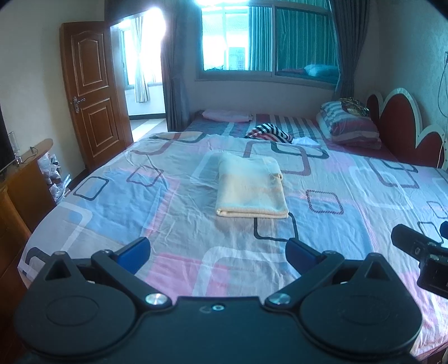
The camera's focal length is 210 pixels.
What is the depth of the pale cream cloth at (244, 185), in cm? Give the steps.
Real size ≈ 17.6 cm
Endpoints: (218, 184), (282, 188)
Size in the image = √((282 - 218)² + (188 - 184)²) = 64 px
Depth = focal length × real size / size in the image = 210 × 17.6 / 64 = 57.8 cm
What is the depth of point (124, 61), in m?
3.460
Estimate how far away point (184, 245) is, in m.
0.430
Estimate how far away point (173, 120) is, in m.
2.293
